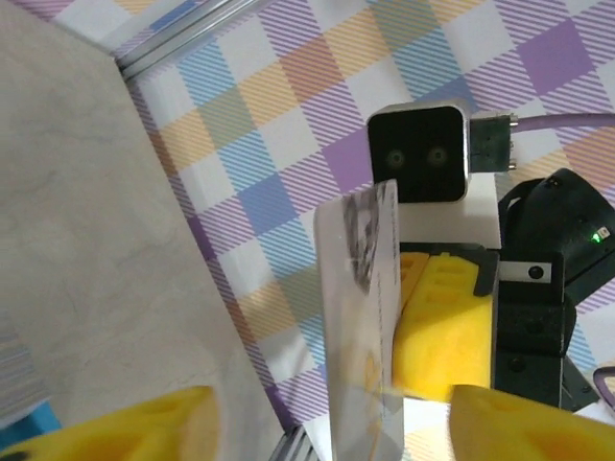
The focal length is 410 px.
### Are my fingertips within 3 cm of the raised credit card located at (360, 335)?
Yes

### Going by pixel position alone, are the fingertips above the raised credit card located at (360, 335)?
No

